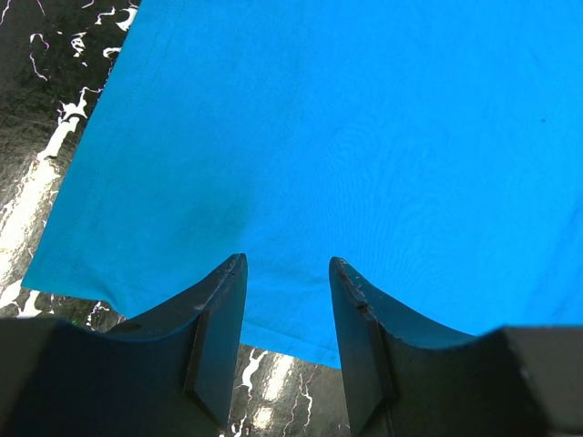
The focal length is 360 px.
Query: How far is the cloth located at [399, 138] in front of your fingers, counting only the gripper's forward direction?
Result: 5.9 in
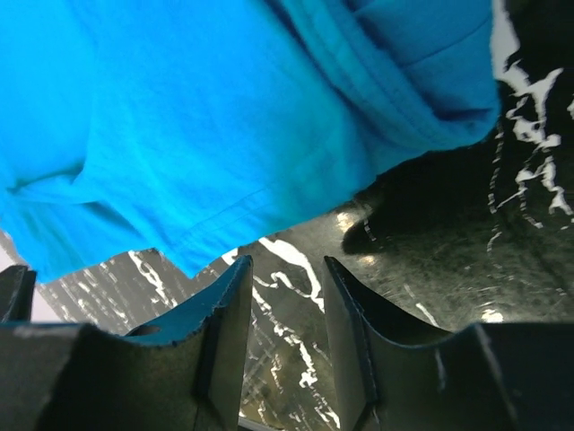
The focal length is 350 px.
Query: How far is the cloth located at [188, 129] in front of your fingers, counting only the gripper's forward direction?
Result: 1.4 in
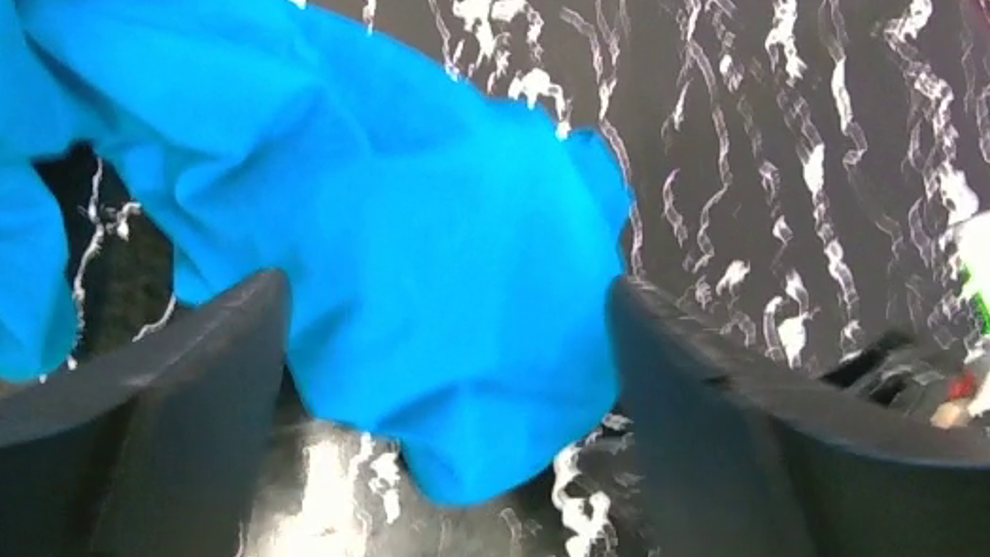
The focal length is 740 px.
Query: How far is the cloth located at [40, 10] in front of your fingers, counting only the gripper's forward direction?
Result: 4.2 in
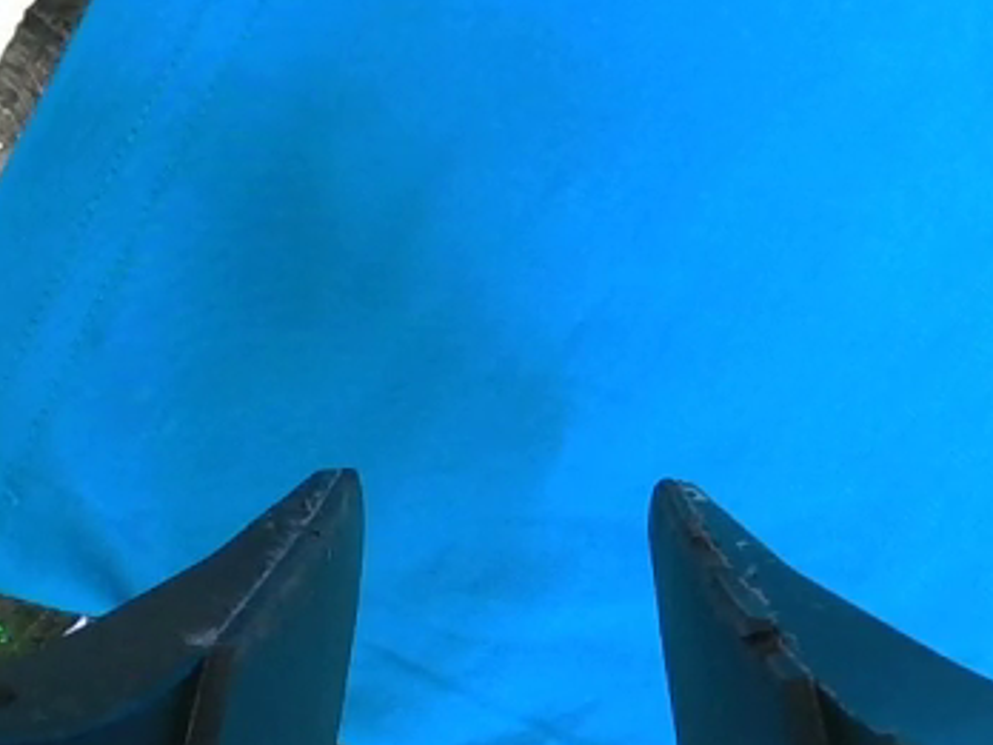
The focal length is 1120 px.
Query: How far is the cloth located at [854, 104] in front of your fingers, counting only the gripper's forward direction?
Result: 3.3 in
